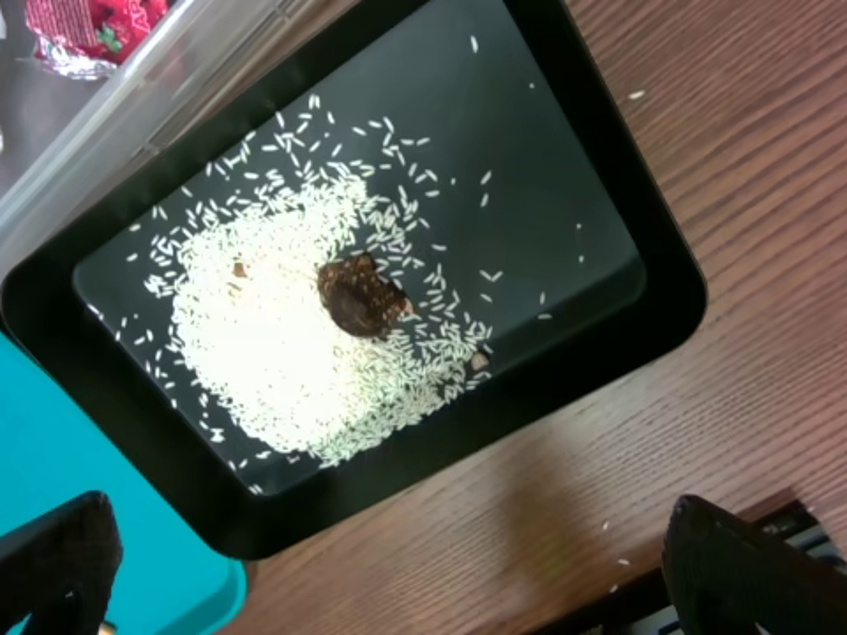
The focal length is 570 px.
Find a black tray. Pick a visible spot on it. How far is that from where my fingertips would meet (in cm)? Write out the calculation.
Where the fingertips would meet: at (387, 525), depth: about 9.5 cm
Black tray: at (627, 298), depth: about 27.8 cm
Forward = object depth - fingertip depth = 27.8 - 9.5 = 18.3 cm
Right of the fingertips: about 11.6 cm
Down from the fingertips: about -4.3 cm
Straight-line distance = sqrt(forward^2 + right^2 + down^2) = sqrt(18.3^2 + 11.6^2 + (-4.3)^2) = 22.1 cm
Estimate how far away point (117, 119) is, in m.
0.18
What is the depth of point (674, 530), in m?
0.09
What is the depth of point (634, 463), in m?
0.31
